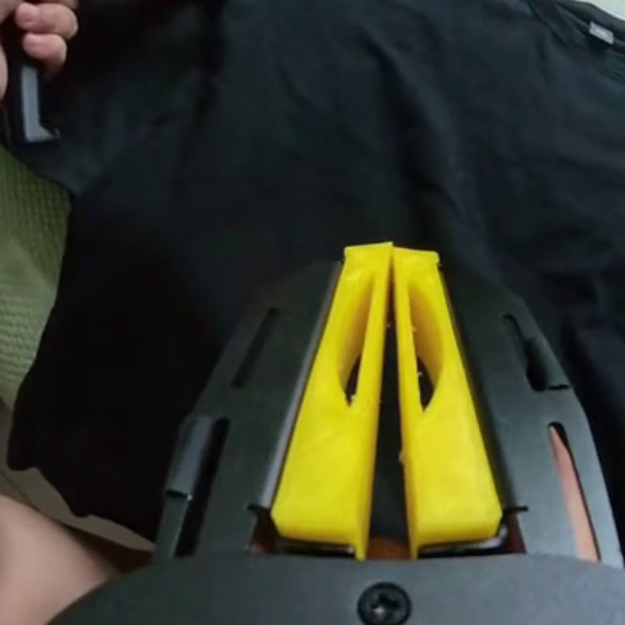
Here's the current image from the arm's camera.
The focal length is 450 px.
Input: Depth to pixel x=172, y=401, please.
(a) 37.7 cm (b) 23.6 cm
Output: b
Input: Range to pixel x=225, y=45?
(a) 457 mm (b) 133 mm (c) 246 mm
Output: c
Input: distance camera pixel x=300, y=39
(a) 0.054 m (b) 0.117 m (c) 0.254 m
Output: c
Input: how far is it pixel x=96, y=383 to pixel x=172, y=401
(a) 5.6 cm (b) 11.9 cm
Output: a
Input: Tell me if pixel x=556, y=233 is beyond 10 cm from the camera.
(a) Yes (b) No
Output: a
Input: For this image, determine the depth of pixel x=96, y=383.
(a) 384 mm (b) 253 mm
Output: b
